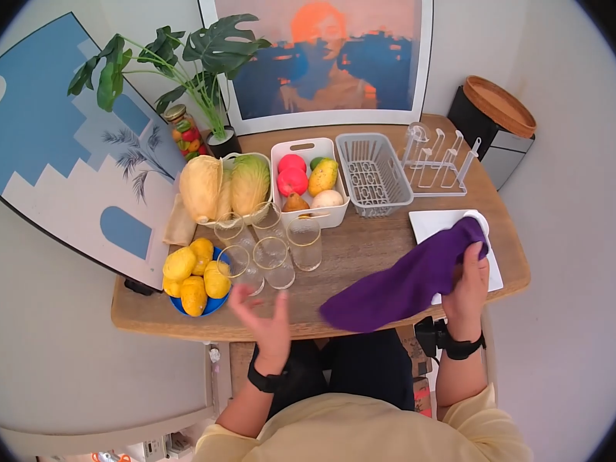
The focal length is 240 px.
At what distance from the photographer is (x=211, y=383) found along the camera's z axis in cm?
104.9

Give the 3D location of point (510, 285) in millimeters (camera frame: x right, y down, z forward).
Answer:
(584, 150, 478)

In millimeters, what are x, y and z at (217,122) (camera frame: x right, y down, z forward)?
(-280, -341, 646)

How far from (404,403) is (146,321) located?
692 millimetres

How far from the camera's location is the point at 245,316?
0.32 metres

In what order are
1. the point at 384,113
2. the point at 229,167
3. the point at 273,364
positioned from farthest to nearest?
the point at 384,113, the point at 229,167, the point at 273,364

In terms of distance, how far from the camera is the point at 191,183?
1.578 feet

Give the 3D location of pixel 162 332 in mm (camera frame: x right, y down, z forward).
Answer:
(-367, 255, 476)

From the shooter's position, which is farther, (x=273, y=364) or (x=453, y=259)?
(x=273, y=364)

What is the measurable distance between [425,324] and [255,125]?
77.8cm

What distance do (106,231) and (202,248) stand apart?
0.24 metres

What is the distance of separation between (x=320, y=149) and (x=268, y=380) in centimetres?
58.1

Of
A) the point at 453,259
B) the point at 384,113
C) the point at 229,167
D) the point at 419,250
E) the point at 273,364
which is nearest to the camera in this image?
the point at 453,259

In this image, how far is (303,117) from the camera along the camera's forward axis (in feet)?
2.52

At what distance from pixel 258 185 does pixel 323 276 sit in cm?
26.2

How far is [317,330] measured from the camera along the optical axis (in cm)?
46.9

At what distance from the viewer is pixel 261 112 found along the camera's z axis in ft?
2.42

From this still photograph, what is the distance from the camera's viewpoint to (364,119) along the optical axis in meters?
0.78

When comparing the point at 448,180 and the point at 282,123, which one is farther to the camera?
the point at 282,123

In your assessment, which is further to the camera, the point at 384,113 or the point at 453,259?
the point at 384,113

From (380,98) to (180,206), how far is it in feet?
2.48

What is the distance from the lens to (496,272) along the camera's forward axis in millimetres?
470

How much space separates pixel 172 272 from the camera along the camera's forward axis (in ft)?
1.46
